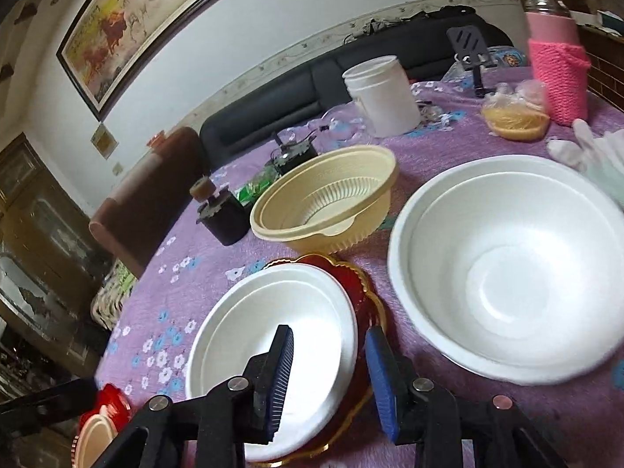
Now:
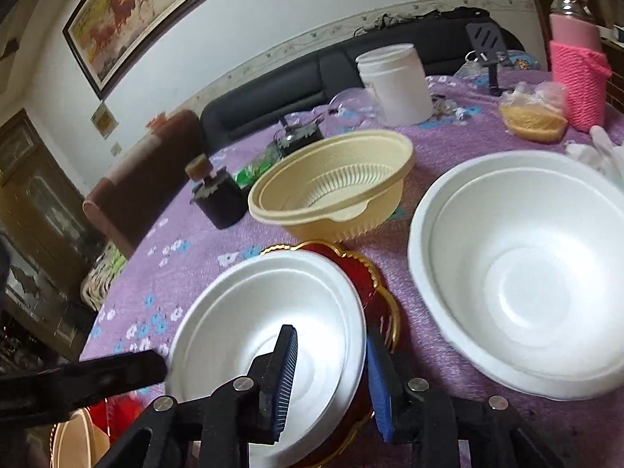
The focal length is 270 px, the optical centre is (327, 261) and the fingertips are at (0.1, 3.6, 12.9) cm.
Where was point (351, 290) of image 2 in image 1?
[344, 296]
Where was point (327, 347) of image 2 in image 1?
[325, 347]
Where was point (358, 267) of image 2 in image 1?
[350, 275]
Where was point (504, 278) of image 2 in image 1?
[485, 276]
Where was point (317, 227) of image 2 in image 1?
[312, 242]
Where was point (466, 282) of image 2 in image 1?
[447, 283]
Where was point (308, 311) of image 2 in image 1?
[308, 317]
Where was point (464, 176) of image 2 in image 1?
[443, 185]
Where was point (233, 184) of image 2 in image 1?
[235, 202]
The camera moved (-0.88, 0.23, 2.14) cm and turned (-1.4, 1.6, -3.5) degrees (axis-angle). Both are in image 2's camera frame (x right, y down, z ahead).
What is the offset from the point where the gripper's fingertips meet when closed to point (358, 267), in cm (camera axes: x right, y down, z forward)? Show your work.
Match in image 1: (350, 275)
Lens distortion: small
Without the rotation = (350, 275) rotated by (1.4, -1.6, 3.5) degrees = (342, 270)
Disparity in x = 342 - 358 = -16 px
Pixels from centre = 342 - 327 = 15 px
Depth = (focal length * move right - pixels from centre * move ahead) / disparity = (270 * (-0.88) - 15 * 2.14) / (-16) = (-237.6 - 32.1) / (-16) = -269.7 / (-16) = 16.9 cm
Right of the camera = (x - centre x) * depth / focal length = (358 - 327) * 16.9 / 270 = 1.9 cm
Down from the camera = (y - centre y) * depth / focal length = (267 - 261) * 16.9 / 270 = 0.4 cm
Offset = (right, down, depth) - fingertips = (1.9, 0.4, 16.9) - (0.1, 3.6, 12.9) = (1.8, -3.2, 4.0) cm
Would the fingertips close on that exact spot? no
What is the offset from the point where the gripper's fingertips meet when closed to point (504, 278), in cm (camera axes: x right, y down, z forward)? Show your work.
Match in image 1: (485, 276)
Lens distortion: too large to triangulate
Estimated depth ≈ 14.2 cm
Right of the camera ≈ 11.0 cm
Down from the camera ≈ 1.0 cm
Offset = (right, down, depth) - fingertips = (11.0, 1.0, 14.2) - (0.1, 3.6, 12.9) = (10.9, -2.6, 1.3) cm
Would the fingertips close on that exact spot? no
